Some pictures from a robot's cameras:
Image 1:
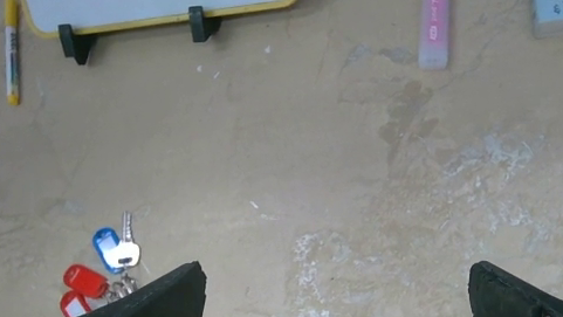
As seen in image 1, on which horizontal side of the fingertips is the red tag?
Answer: left
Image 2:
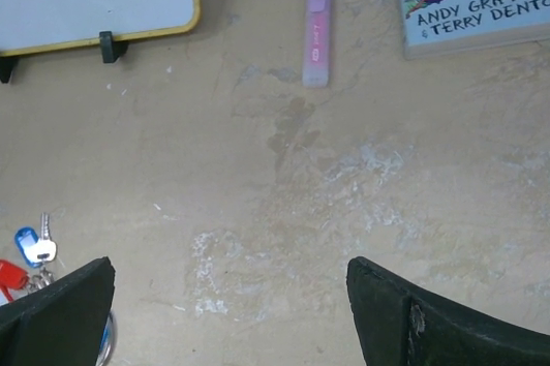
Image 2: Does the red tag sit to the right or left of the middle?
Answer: left
